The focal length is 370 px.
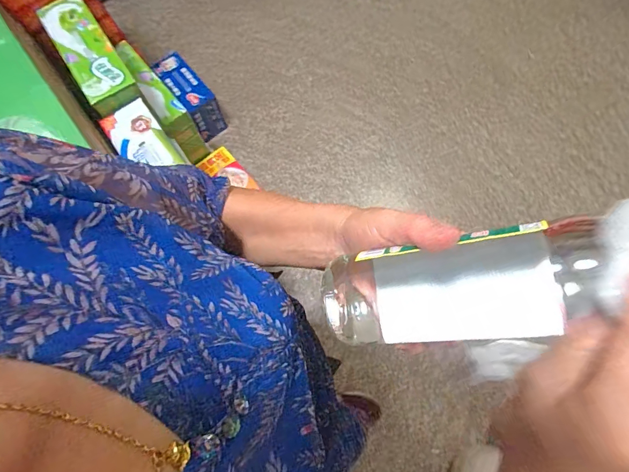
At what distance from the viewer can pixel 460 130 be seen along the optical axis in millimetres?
1556

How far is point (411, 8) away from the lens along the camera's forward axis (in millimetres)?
1699

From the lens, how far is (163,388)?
0.637 ft

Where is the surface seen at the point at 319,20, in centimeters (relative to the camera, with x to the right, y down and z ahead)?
(2.3, -101.8, 173.7)

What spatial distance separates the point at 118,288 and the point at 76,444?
0.243ft

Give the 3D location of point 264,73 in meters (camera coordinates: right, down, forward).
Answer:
(-0.226, -0.727, 1.645)

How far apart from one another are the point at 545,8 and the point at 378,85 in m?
0.978

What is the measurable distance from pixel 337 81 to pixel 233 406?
5.293 feet

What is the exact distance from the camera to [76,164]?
209 mm

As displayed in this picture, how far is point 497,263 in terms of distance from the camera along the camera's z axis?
0.272 meters

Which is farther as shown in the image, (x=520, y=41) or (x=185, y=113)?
(x=520, y=41)

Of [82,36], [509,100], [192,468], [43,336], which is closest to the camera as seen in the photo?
[43,336]

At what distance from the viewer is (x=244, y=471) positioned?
0.697 feet

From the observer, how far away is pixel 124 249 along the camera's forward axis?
0.215 metres

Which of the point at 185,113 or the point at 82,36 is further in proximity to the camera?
the point at 185,113

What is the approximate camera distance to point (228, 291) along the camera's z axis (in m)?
0.249

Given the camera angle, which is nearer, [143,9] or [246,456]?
[246,456]

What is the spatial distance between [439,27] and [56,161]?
1884 millimetres

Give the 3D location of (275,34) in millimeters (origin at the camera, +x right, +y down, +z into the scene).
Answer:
(-180, -943, 1715)

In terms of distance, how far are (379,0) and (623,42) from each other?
1.188 m

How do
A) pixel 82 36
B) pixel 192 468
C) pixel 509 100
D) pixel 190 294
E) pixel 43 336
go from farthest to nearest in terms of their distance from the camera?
pixel 509 100 > pixel 82 36 > pixel 190 294 > pixel 192 468 > pixel 43 336

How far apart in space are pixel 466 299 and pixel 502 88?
5.591 ft

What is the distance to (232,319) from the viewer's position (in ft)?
0.800
